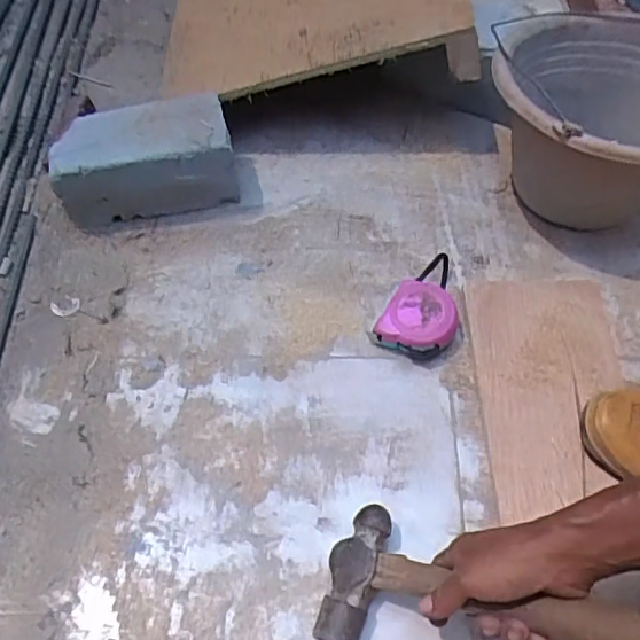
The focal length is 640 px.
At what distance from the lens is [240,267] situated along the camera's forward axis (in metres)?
0.78

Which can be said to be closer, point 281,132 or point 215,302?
point 215,302

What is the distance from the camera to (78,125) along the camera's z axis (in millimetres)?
773

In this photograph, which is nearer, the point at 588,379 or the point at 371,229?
the point at 588,379

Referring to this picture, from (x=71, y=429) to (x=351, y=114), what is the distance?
1.682ft

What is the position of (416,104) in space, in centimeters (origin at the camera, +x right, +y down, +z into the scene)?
(12.7, -28.3, 84.2)

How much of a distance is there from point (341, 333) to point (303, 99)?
314 mm

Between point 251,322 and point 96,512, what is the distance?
0.26m

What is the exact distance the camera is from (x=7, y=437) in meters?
0.66

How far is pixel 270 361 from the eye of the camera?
70.2 cm

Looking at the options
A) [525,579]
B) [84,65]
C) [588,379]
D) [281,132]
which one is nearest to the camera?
[525,579]

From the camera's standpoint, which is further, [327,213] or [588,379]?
[327,213]

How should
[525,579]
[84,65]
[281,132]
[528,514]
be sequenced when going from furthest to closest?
[84,65], [281,132], [528,514], [525,579]

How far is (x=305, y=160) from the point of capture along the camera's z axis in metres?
0.87

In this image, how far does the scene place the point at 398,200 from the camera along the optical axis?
0.83 metres

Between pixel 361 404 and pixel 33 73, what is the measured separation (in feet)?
2.48

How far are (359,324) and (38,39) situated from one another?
0.76m

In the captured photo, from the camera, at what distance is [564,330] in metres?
0.69

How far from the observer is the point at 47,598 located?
577 mm

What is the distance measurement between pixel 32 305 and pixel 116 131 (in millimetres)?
229

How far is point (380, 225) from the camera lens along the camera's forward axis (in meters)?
0.80

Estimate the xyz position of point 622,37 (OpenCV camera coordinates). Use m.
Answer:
(0.351, -0.328, 0.744)

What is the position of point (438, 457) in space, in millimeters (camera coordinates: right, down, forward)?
(118, 137, 638)
